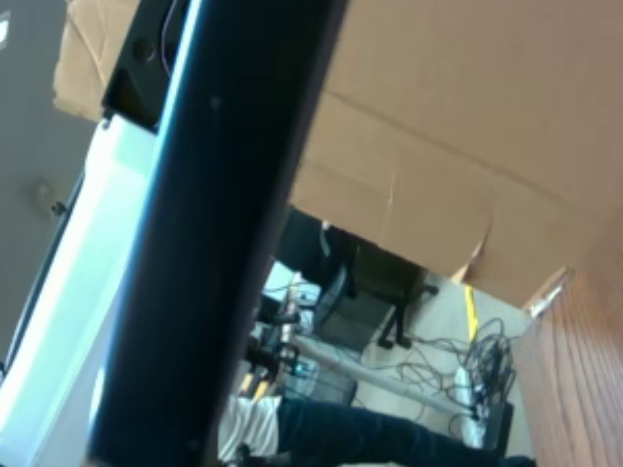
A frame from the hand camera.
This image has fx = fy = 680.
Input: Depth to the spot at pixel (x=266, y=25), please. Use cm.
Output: 6.6 cm
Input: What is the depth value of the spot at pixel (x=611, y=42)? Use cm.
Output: 75.8 cm
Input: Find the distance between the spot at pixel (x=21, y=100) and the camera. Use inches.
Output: 154.9 in
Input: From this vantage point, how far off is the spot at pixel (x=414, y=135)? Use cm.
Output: 82.2 cm
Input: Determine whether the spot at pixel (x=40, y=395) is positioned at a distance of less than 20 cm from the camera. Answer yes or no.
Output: no
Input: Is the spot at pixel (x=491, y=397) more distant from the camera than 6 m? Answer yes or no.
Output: no
